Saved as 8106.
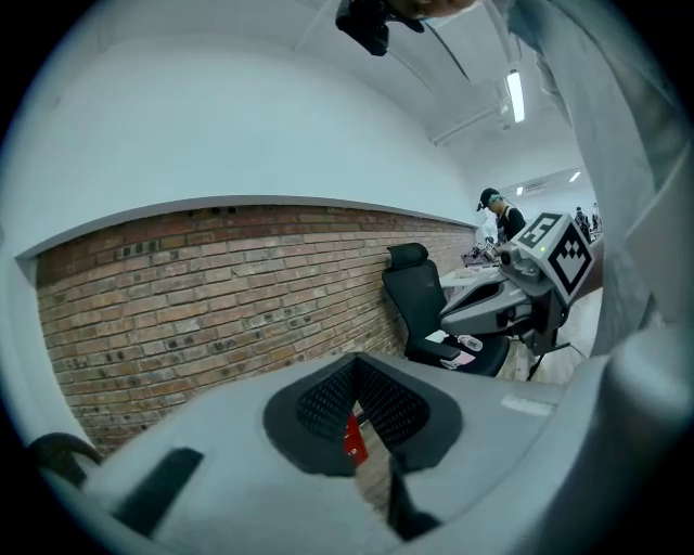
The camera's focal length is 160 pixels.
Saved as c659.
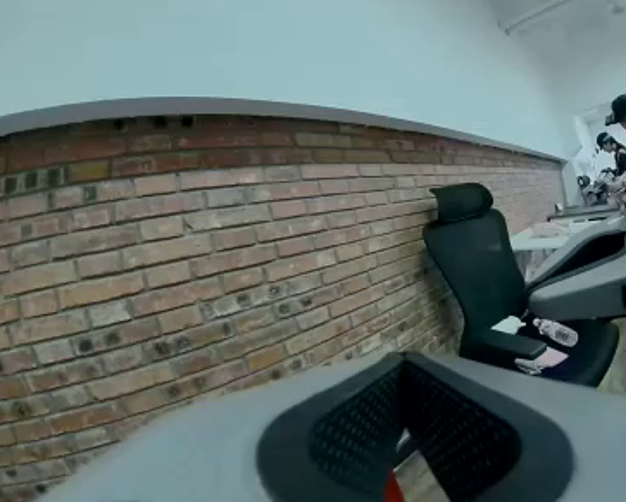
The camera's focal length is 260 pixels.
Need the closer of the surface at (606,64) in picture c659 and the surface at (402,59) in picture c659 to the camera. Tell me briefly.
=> Closer: the surface at (402,59) in picture c659
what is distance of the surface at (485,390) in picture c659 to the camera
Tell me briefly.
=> Around 60 millimeters.
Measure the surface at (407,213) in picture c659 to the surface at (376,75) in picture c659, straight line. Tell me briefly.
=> ~585 millimeters
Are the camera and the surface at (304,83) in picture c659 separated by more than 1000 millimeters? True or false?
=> False
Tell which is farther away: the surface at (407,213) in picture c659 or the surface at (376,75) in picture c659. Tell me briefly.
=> The surface at (407,213) in picture c659 is farther.
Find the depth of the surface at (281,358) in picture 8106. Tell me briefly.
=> Somewhere near 710 millimeters.
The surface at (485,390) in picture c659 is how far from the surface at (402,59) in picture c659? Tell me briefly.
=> 1252 millimeters
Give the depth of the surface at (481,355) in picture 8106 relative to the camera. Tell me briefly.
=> It's roughly 707 millimeters from the lens.
